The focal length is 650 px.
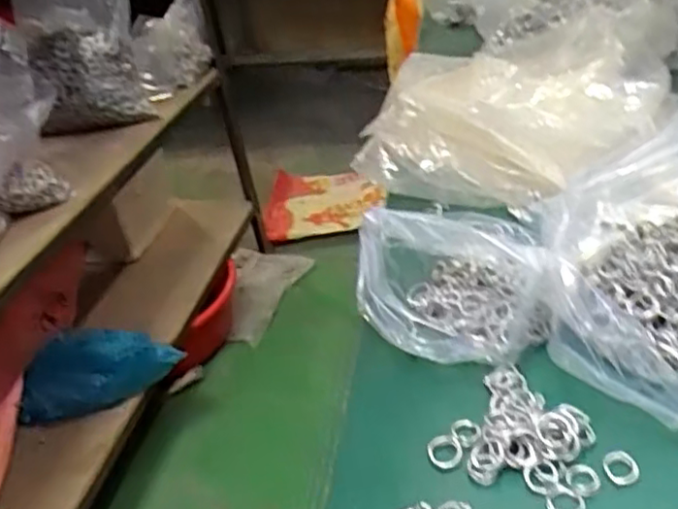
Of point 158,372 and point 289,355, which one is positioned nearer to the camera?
point 158,372

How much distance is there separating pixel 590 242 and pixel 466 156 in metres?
0.190

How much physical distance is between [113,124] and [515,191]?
0.912m

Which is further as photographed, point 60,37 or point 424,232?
point 60,37

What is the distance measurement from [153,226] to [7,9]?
1.772ft

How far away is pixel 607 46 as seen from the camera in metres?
0.858

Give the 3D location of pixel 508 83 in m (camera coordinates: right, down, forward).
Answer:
(0.221, -0.223, 0.840)

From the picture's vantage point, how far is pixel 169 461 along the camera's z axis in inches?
52.72

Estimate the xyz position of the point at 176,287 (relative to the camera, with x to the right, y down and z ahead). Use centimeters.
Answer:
(-37.0, 7.4, 151.9)

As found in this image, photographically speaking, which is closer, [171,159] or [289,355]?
[289,355]

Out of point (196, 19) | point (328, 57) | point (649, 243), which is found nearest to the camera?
point (649, 243)

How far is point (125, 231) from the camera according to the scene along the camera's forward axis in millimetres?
1592

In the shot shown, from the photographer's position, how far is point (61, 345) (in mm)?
1194

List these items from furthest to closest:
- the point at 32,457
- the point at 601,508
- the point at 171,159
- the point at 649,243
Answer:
the point at 171,159 > the point at 32,457 > the point at 649,243 > the point at 601,508

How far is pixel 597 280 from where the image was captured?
0.514m

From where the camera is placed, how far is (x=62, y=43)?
1227 millimetres

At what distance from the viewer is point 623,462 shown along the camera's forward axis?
403mm

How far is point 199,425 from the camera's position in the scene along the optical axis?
1399 millimetres

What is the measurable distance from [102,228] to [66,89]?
374 millimetres

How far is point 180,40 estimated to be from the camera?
53.40 inches

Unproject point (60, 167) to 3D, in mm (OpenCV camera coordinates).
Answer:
(-522, -163, 1271)

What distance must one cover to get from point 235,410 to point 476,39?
2.960 ft

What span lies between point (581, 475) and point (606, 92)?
0.548 m
